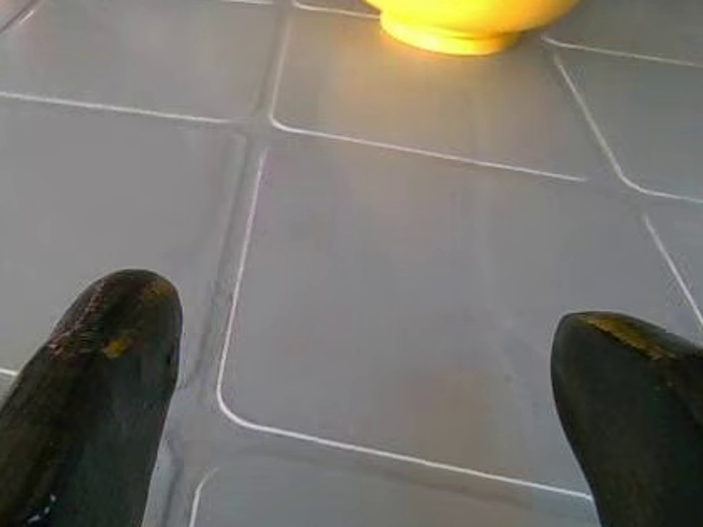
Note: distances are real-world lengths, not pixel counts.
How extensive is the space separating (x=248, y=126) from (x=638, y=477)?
16.6 centimetres

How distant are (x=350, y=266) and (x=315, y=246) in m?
0.011

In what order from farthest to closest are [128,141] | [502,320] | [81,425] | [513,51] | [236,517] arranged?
[513,51] > [128,141] > [502,320] > [236,517] > [81,425]

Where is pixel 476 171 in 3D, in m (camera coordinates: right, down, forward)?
(0.037, -0.028, 0.205)

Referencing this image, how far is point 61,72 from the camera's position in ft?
0.776

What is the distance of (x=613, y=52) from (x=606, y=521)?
240mm

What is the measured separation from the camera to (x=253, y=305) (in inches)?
6.03

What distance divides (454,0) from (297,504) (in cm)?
18.4

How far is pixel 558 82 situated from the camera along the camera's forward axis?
0.841ft

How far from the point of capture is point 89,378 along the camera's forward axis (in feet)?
0.232

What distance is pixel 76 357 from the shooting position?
7.4cm

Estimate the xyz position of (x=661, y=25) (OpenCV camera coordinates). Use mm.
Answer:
(139, -107, 311)

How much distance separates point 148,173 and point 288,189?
0.133ft

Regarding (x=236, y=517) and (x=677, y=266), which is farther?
(x=677, y=266)

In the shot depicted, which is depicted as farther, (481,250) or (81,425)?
(481,250)

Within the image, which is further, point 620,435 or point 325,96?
point 325,96

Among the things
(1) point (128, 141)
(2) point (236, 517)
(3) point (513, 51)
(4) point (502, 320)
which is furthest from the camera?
(3) point (513, 51)

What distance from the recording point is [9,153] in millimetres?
195

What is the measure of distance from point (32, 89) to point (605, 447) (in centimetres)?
21.3

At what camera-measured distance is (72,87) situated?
0.748 ft

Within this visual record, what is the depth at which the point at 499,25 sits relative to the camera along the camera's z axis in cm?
25.0

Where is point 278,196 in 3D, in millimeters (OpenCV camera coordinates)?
(-21, -19, 187)

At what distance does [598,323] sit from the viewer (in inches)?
3.79
